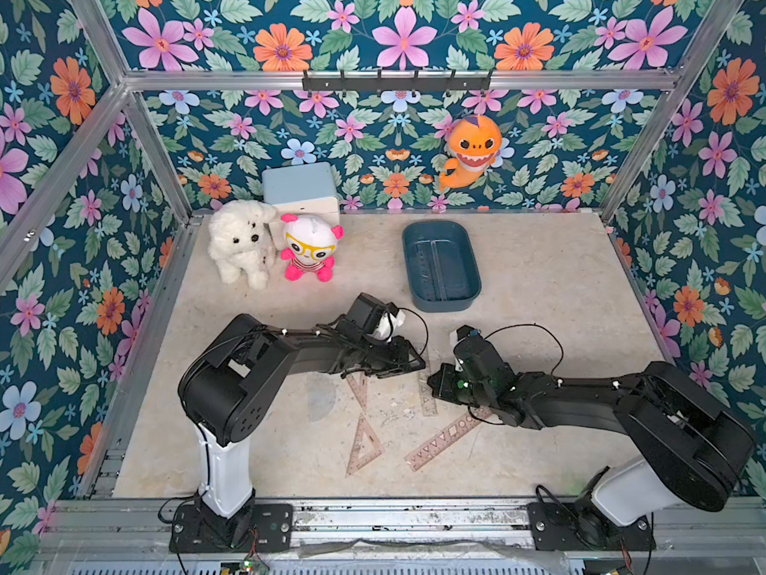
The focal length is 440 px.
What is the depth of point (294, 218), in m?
0.974
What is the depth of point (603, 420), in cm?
53.9
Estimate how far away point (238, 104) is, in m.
1.011
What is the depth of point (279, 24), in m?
0.875
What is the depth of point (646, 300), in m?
1.098
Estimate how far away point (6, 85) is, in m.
0.686
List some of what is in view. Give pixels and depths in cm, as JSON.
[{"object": "black hook rail", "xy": [312, 81], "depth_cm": 93.7}, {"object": "white plush dog", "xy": [239, 242], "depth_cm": 95.1}, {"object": "pink white toy figure", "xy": [310, 242], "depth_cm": 96.0}, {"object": "orange shark plush toy", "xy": [474, 142], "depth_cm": 99.0}]
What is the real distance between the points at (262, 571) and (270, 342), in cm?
42.0
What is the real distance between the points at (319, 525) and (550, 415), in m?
0.443
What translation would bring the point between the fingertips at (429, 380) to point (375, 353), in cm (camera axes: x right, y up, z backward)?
-11.3, 7.7, 9.1
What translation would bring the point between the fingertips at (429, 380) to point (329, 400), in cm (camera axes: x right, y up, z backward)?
-20.6, -3.5, 1.9
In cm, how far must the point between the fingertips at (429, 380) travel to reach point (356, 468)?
22.2
